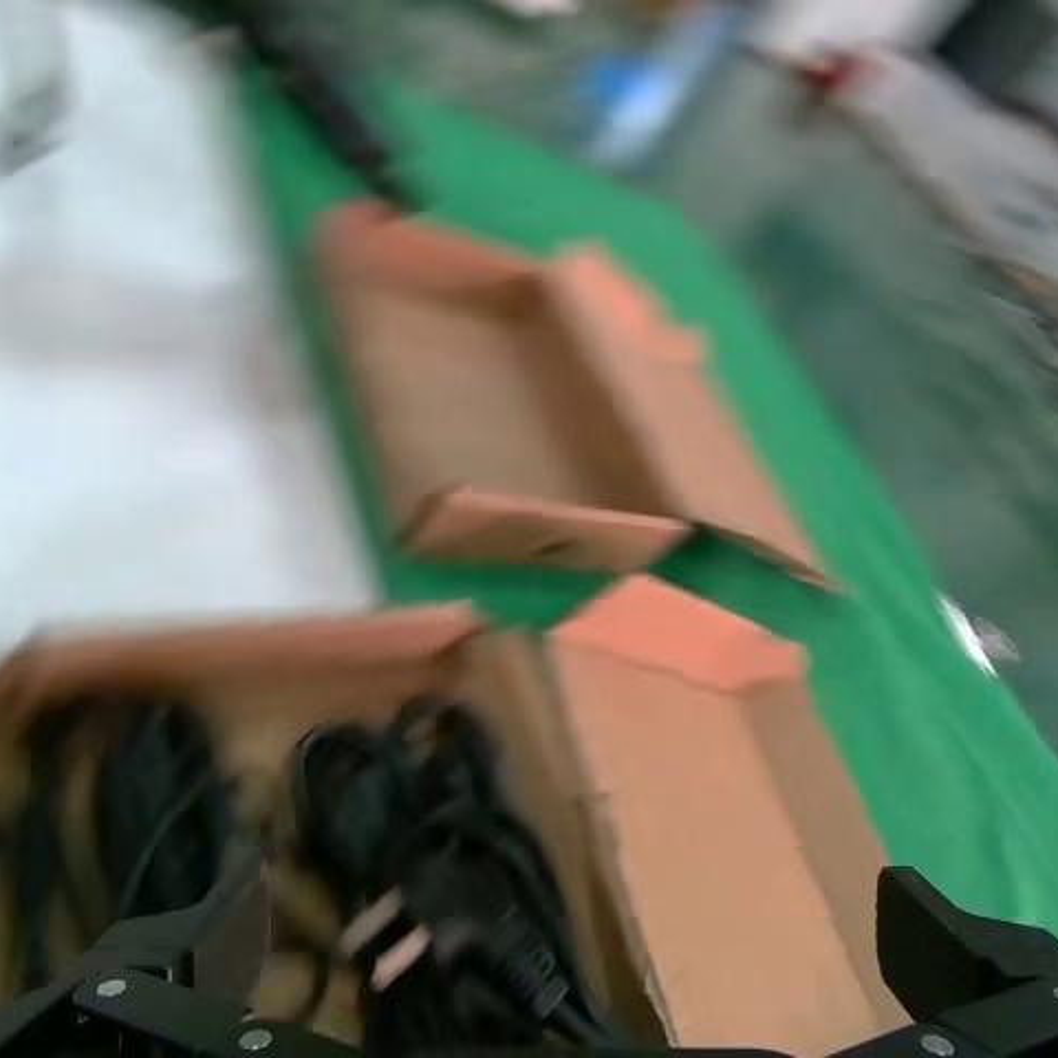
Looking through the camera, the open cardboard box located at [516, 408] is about 612 mm away.
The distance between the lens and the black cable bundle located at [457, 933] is 283 mm.
